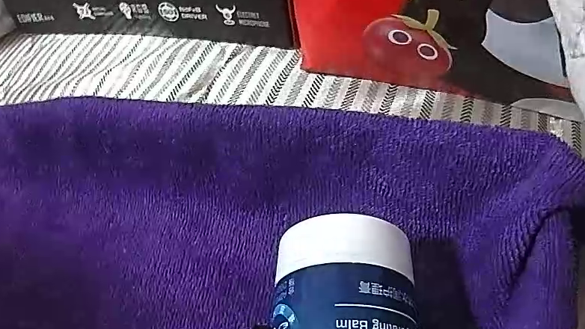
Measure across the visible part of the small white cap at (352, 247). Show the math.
Real span ≈ 3.2 cm
Endpoints: (279, 248), (409, 247)
Span in pixels = √((409 - 279)² + (248 - 247)²) = 130 px
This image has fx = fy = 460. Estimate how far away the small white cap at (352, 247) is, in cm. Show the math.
Depth = focal length × real span / span in pixels = 460 × 3.2 / 130 = 11.3 cm
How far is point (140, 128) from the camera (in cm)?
13.8
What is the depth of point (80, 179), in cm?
15.4
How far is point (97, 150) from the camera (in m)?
0.14
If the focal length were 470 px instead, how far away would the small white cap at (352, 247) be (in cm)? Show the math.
Depth = focal length × real span / span in pixels = 470 × 3.2 / 130 = 11.6 cm
